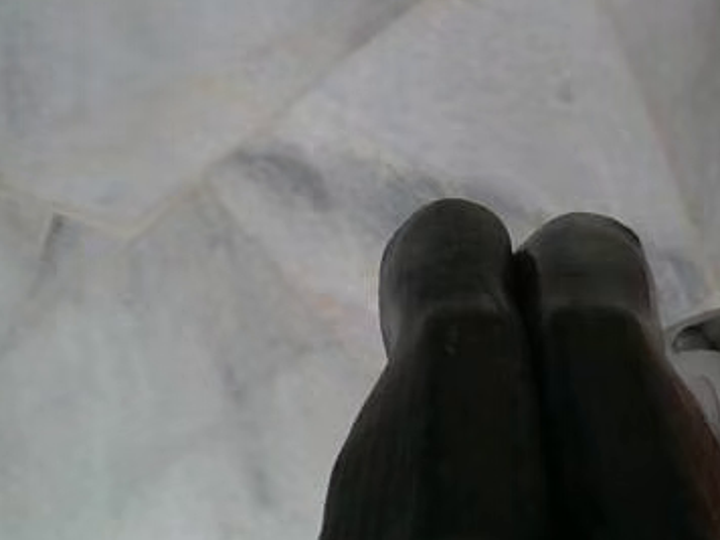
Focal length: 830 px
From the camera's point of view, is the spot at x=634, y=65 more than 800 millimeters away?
no
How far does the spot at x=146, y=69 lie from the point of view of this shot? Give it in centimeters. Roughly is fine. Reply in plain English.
Looking through the camera, the spot at x=146, y=69 is about 68 centimeters away.
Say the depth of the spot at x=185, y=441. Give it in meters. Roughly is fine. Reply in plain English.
In camera coordinates, the spot at x=185, y=441 has a depth of 0.69 meters.
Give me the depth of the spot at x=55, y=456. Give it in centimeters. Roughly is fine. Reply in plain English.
The depth of the spot at x=55, y=456 is 70 centimeters.
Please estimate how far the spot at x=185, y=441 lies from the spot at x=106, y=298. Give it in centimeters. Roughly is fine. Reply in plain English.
The spot at x=185, y=441 and the spot at x=106, y=298 sit about 13 centimeters from each other.
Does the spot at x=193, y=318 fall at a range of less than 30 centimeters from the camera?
no
